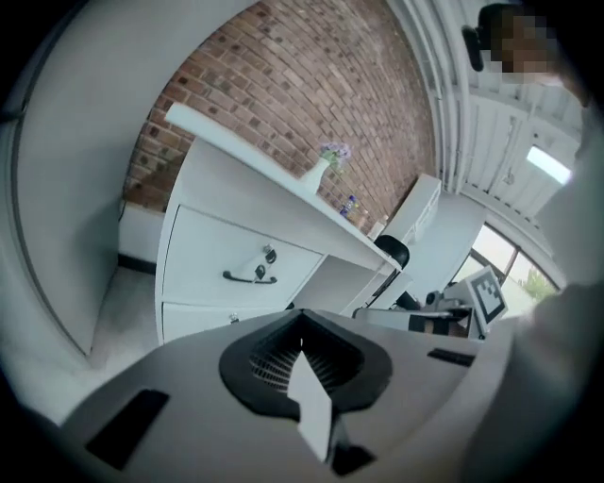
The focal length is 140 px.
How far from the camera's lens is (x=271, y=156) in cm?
63.8

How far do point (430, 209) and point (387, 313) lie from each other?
84.30 inches

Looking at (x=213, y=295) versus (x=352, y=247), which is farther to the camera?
(x=352, y=247)

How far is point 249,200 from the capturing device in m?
0.183

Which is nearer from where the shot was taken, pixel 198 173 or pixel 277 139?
pixel 198 173

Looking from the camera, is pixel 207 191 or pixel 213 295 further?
pixel 213 295

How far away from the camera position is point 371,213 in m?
1.352

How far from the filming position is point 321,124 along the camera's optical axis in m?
0.653

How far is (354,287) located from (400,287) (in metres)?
0.896

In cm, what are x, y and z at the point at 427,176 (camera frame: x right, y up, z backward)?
(155.4, 77.0, -134.1)

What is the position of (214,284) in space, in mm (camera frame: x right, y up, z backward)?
(-157, -82, -230)

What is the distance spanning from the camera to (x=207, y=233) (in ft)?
0.591

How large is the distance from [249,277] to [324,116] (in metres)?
0.854

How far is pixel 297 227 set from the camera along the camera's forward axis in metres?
0.252

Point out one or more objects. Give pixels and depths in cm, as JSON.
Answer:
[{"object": "dark handle", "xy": [250, 278], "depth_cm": 26.5}]

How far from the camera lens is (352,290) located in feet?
2.494

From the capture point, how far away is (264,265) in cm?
26.4

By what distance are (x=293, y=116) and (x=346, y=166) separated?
486mm
